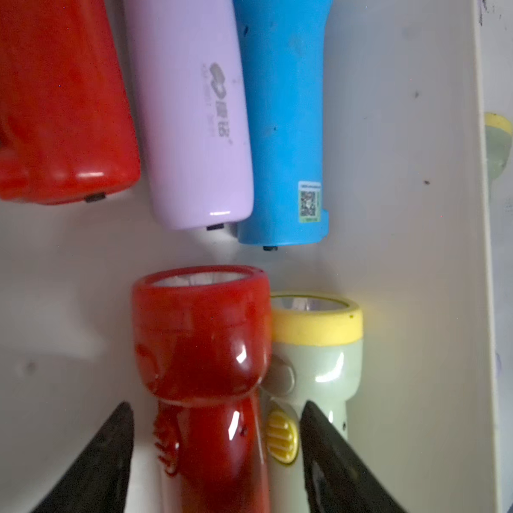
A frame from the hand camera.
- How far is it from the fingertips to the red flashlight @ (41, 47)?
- The gap between the jaw tips and the red flashlight @ (41, 47) is about 11 cm.
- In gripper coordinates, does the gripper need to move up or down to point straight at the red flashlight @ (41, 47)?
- In the tool frame, the vertical direction toward the red flashlight @ (41, 47) is up.
